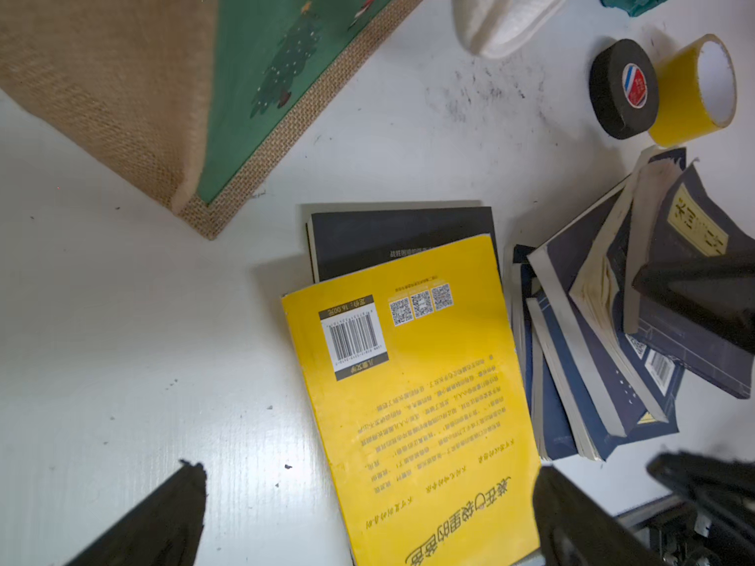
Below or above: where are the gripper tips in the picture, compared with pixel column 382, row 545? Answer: above
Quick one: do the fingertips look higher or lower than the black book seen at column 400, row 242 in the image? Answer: lower
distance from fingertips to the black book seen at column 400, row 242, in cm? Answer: 15.7 centimeters
